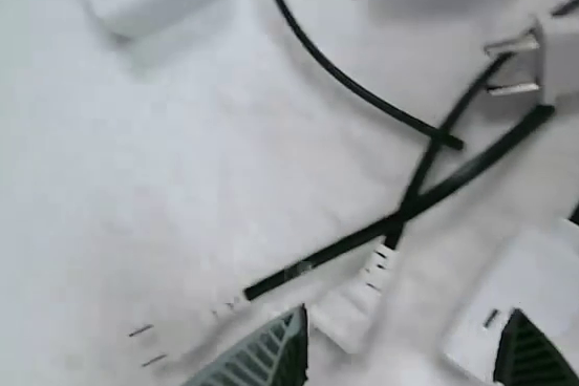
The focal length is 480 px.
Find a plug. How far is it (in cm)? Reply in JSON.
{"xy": [540, 277], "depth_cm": 15.1}
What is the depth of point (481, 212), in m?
0.150
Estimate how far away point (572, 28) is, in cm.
13.7
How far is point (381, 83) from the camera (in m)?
0.148
